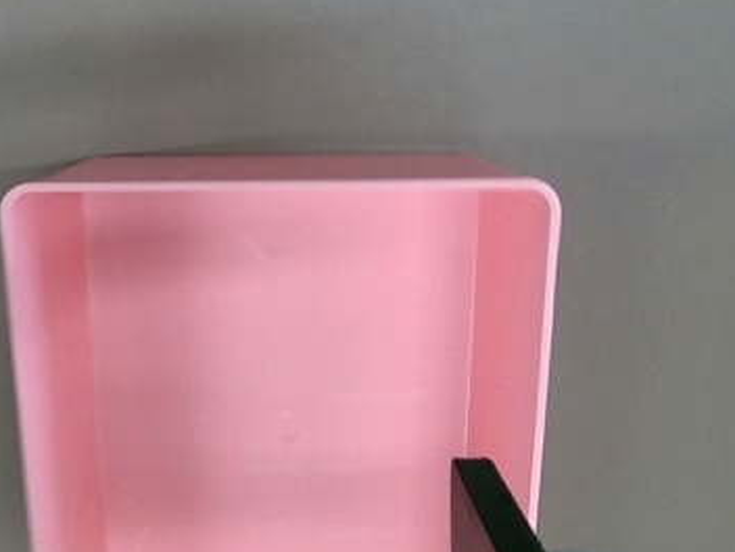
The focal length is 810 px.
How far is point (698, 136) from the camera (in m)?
0.433
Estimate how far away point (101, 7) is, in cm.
42.6
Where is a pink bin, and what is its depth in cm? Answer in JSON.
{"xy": [268, 343], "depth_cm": 46.6}
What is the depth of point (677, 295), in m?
0.454
